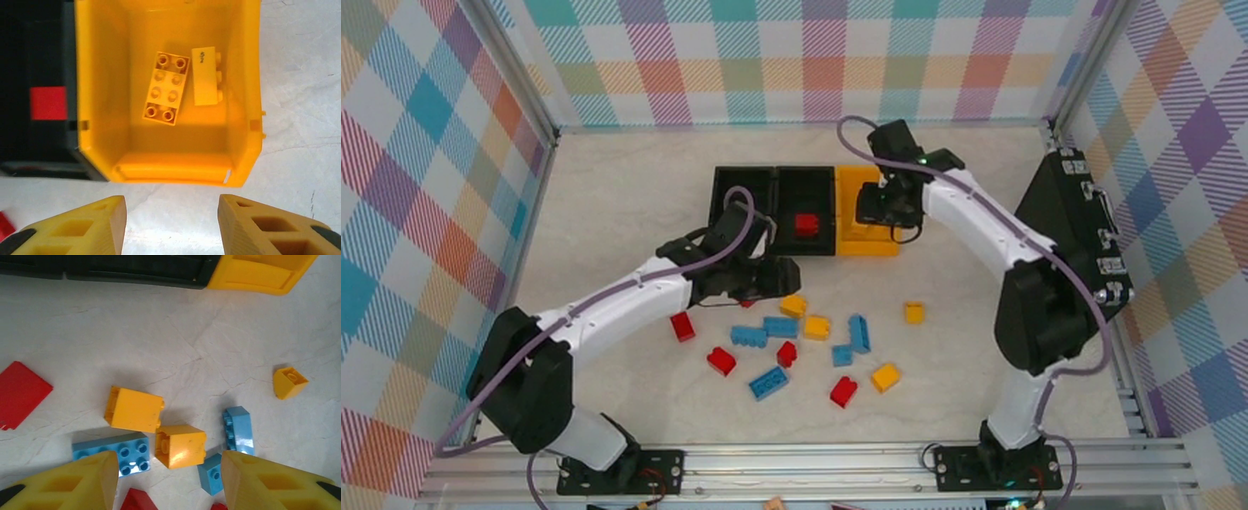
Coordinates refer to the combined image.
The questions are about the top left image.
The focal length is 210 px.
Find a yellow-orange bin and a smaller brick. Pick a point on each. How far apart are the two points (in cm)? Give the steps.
Yellow-orange bin: at (101, 79), depth ≈ 15.8 cm
Smaller brick: at (205, 76), depth ≈ 17.3 cm
Difference in the image plane ≈ 8.2 cm
Depth difference = 17.3 − 15.8 = 1.5 cm
Straight-line distance = √(difference in the image plane² + depth difference²) = √(8.2² + 1.5²) = 8.3 cm
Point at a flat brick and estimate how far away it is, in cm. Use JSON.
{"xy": [166, 87], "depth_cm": 18.9}
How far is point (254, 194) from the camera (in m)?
0.207
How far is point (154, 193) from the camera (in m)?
0.224
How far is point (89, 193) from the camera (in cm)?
23.6
